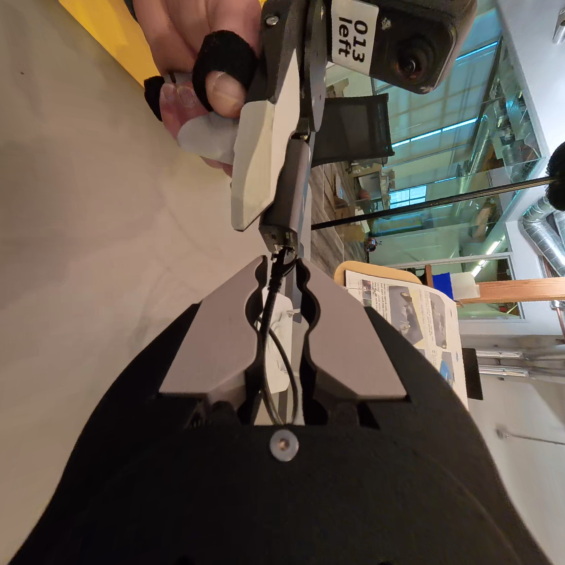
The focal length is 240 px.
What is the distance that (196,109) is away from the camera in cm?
15.4

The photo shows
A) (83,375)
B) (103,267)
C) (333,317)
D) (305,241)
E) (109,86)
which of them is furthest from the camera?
(305,241)

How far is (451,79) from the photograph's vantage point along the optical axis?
438.2 centimetres

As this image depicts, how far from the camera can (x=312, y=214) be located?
3115 mm

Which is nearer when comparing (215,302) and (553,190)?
(215,302)

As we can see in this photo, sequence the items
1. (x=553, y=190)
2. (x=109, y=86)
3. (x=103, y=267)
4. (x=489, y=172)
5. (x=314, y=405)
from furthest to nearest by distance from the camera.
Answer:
(x=489, y=172) > (x=553, y=190) > (x=314, y=405) > (x=109, y=86) > (x=103, y=267)

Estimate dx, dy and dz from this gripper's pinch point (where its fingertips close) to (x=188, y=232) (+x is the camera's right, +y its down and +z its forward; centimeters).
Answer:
(-14.0, -5.9, 20.1)

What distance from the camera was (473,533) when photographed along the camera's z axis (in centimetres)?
3.9

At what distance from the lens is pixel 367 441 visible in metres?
0.05

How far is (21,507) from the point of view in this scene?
180 mm

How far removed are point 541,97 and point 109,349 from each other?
4355mm

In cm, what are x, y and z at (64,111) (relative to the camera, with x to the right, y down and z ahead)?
(-21.0, -16.4, 22.7)

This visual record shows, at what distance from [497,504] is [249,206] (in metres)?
0.12

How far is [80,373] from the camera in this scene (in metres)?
0.22

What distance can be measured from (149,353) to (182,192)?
332mm

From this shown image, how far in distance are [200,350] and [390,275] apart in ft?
1.74

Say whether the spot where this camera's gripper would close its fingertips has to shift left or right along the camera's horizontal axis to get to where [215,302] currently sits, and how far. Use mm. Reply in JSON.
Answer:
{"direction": "left", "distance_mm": 28}

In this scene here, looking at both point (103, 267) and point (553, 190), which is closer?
point (103, 267)

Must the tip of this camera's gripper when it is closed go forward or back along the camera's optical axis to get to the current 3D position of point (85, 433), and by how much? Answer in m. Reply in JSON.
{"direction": "back", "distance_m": 0.098}

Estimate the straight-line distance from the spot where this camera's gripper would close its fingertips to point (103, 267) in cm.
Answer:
20.9

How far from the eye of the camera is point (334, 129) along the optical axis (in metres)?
1.29

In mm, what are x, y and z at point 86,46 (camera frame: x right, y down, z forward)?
(-206, -248, 250)

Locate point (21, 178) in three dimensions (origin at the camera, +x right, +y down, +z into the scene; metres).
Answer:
(-0.217, -0.087, 0.197)

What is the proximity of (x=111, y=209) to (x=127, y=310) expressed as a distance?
11.1cm

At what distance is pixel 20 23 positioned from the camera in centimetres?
20.5

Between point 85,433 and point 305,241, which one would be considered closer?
point 85,433

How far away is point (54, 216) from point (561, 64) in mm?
4635
